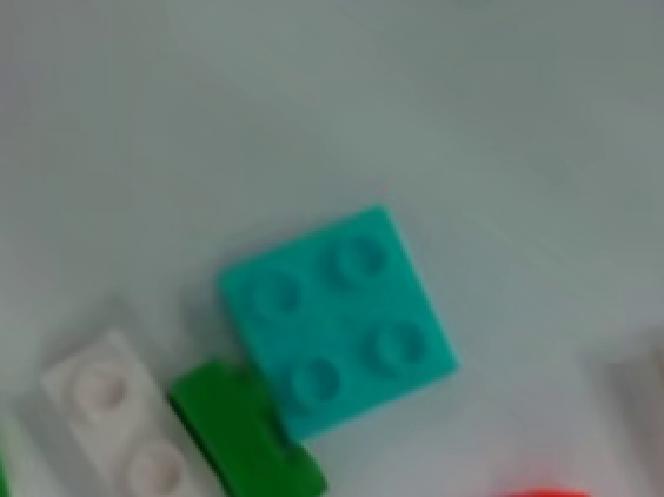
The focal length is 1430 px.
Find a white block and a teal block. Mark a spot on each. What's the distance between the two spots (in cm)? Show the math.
White block: pixel (109, 399), depth ≈ 22.8 cm
Teal block: pixel (333, 316), depth ≈ 23.5 cm
Difference across the image ≈ 3.8 cm
Depth difference = 23.5 - 22.8 = 0.7 cm
Distance = √(difference across the image² + depth difference²) = √(3.8² + 0.7²) = 3.9 cm
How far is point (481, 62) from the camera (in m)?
0.26
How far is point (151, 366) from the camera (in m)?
0.24
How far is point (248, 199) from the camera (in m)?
0.25
